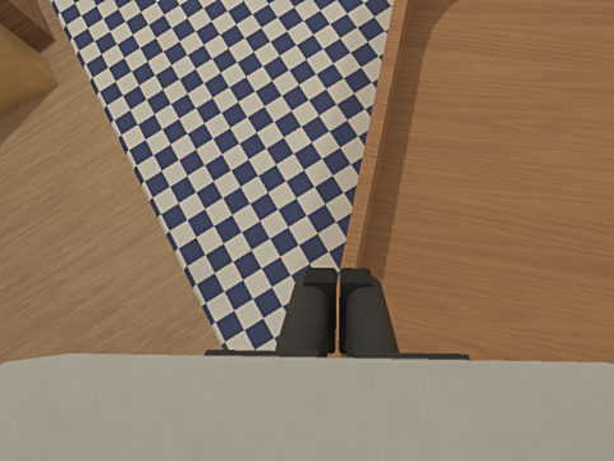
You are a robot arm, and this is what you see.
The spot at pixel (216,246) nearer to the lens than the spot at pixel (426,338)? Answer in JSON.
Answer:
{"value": false}
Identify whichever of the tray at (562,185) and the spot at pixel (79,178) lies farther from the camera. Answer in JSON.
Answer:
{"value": "spot at pixel (79,178)"}
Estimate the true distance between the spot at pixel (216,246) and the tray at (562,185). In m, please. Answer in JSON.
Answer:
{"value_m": 0.166}
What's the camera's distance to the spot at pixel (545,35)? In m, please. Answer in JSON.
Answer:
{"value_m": 0.227}
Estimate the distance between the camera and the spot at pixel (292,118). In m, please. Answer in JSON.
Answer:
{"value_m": 0.249}
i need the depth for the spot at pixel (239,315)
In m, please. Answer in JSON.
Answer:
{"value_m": 0.231}
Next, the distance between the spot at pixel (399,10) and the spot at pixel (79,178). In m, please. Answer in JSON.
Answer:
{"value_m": 1.257}
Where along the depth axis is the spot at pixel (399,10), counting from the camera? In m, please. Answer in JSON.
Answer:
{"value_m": 0.228}
